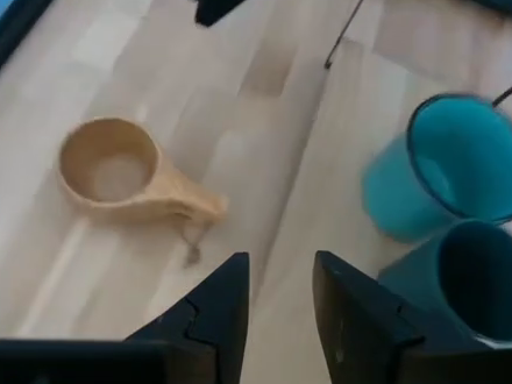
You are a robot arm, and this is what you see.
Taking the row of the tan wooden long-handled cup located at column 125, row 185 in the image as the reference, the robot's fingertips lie below it.
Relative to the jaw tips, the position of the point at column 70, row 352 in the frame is lower.
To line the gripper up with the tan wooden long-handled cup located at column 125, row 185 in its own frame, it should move 13.4 centimetres to the left and 5.7 centimetres down.
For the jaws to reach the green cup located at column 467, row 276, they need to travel 15.9 centimetres to the right, 9.6 centimetres down and 15.6 centimetres forward.
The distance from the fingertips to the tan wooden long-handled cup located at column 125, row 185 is 30.3 centimetres.
